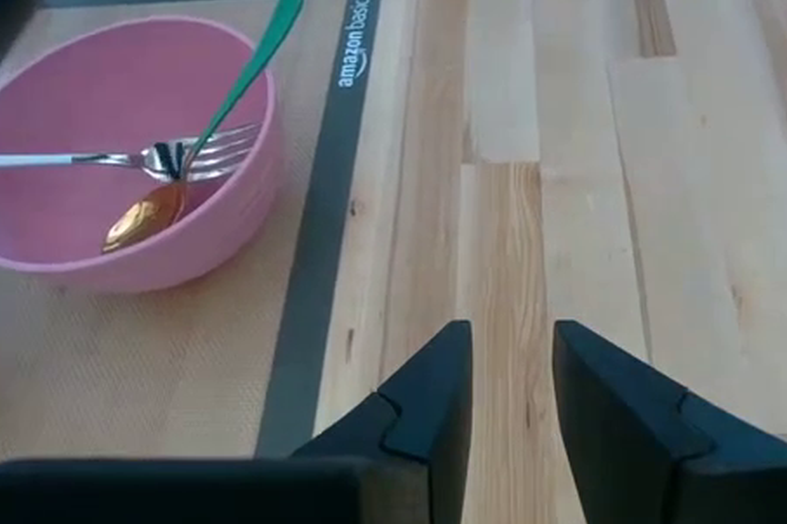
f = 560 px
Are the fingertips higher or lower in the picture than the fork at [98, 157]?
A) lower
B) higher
A
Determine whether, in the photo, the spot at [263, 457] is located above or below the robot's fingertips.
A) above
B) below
B
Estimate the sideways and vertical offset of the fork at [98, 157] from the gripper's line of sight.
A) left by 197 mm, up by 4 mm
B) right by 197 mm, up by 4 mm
A
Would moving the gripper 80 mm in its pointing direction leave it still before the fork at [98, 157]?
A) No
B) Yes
B
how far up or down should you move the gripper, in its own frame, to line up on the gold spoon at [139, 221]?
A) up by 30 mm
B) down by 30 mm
B
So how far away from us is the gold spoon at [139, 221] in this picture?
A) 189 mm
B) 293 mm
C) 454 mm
B
